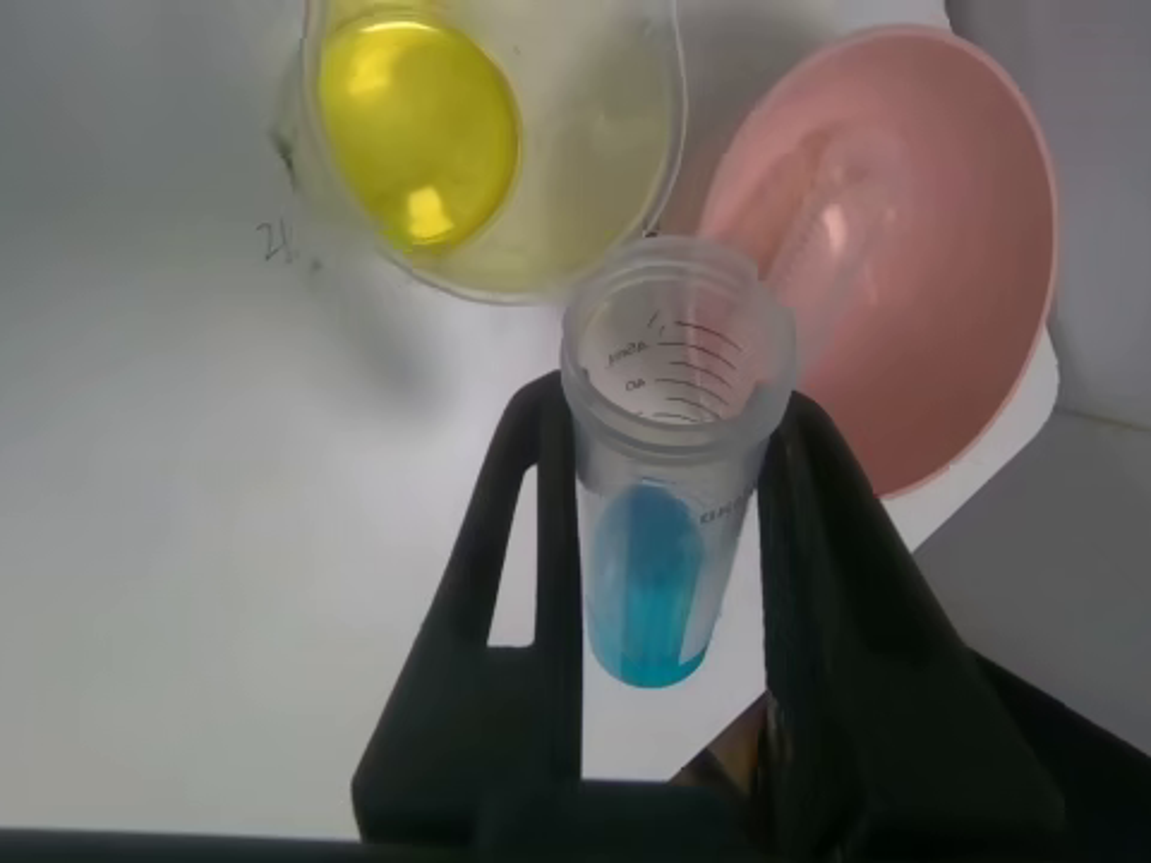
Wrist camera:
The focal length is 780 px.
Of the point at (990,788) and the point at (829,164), the point at (829,164) is lower.
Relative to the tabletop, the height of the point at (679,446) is seventeen centimetres.
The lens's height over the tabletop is twenty-six centimetres.
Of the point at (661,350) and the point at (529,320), the point at (661,350) is higher.
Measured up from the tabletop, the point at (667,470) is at seventeen centimetres.
